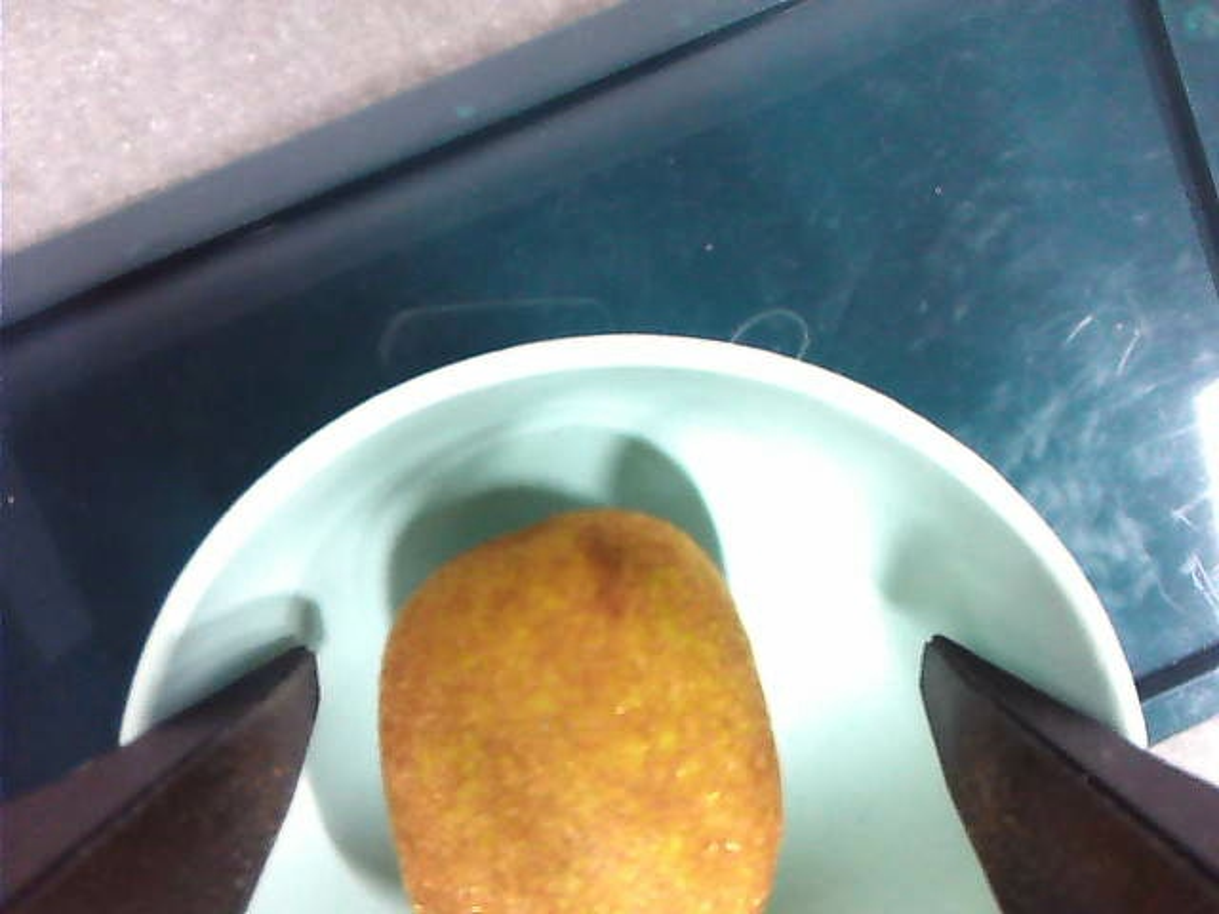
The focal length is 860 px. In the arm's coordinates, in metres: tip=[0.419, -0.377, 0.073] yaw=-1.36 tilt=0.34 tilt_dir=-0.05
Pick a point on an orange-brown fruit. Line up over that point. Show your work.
Orange-brown fruit: pixel (581, 715)
Spot straight below the gripper: (630, 665)
Gap right in the image ≈ -0.008 m
Gap up in the image ≈ -0.002 m
Image right, in the arm's axes = (cos(yaw), sin(yaw)) = (cos(-1.36), sin(-1.36)) = (0.209, -0.978)
Image up, in the arm's axes = (-sin(yaw), cos(yaw)) = (0.978, 0.209)
Move = gap right × image right + gap up × image up = -0.008 × (0.209, -0.978) + (-0.002) × (0.978, 0.209) = (-0.004, 0.007) m
Goal = tip + move = (0.419, -0.377) + (-0.004, 0.007) = (0.415, -0.370) m
Distance to move = √((-0.004)² + 0.007²) = 0.008 m
Lined up already (within 0.02 m)? 0.008 < 0.02, so yes
